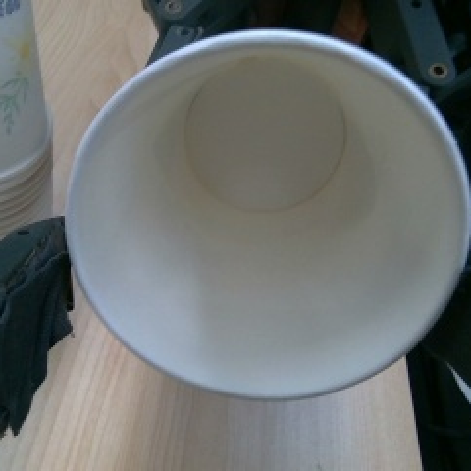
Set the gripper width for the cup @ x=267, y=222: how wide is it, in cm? 7.2 centimeters
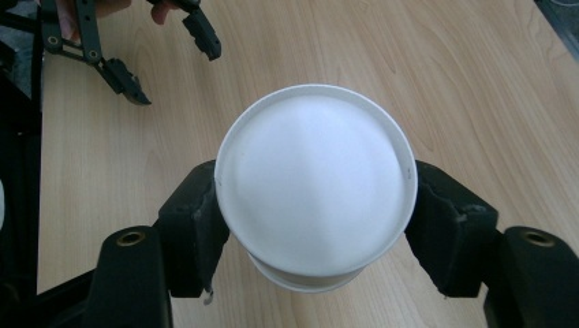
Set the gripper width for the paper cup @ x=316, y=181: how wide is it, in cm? 5.5 centimeters
